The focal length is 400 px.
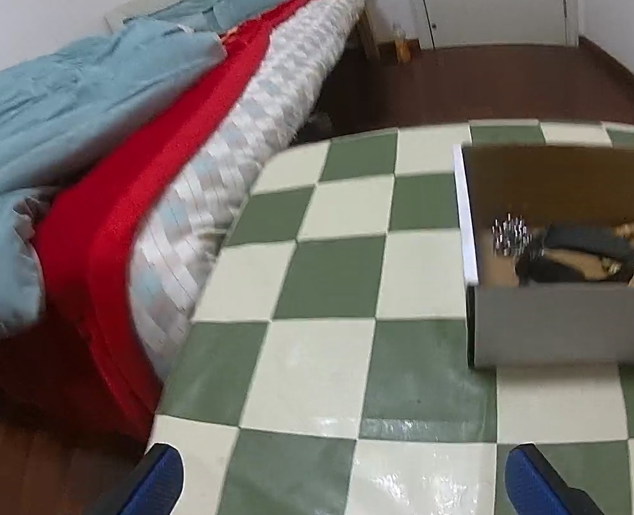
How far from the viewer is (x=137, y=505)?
7.1cm

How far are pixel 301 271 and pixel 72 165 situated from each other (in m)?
0.46

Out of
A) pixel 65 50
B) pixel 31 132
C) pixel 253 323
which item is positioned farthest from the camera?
pixel 65 50

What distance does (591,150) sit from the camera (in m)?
0.21

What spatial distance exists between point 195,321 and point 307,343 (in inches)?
4.11

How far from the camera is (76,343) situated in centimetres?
40.6

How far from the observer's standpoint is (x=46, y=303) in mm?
374

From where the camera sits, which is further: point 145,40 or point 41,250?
point 145,40

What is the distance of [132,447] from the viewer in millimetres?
756

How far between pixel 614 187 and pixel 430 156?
0.18 m

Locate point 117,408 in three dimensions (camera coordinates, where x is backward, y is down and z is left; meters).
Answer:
(-0.468, 0.197, 0.284)

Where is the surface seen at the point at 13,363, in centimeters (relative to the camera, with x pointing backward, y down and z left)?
(-51.1, 14.9, 52.8)

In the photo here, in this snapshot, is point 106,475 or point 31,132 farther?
point 106,475

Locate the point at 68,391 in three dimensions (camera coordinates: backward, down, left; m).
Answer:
(-0.506, 0.191, 0.399)

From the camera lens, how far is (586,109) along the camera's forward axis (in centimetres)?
118.6

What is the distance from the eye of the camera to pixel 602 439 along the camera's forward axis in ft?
0.48

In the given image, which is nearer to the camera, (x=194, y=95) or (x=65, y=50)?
(x=194, y=95)

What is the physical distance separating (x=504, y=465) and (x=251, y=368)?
169mm

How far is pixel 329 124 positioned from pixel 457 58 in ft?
2.94

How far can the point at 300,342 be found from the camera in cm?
25.5

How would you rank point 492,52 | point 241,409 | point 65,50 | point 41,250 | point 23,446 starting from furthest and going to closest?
point 492,52 > point 65,50 > point 23,446 > point 41,250 > point 241,409

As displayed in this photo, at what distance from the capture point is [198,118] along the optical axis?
54.2 cm

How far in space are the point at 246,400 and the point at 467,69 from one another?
1.90 m
